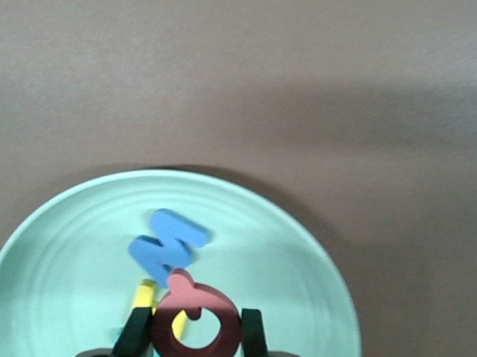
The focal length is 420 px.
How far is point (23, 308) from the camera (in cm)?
23.2
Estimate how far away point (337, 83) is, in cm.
21.0
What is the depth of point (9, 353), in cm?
23.5
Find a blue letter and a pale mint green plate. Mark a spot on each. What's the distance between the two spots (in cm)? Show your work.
Blue letter: at (167, 238), depth ≈ 22.1 cm
Pale mint green plate: at (57, 268), depth ≈ 23.0 cm
Offset across the image ≈ 6.4 cm
Depth offset = 23.0 - 22.1 = 0.9 cm
Distance = √(offset across the image² + depth offset²) = √(6.4² + 0.9²) = 6.5 cm
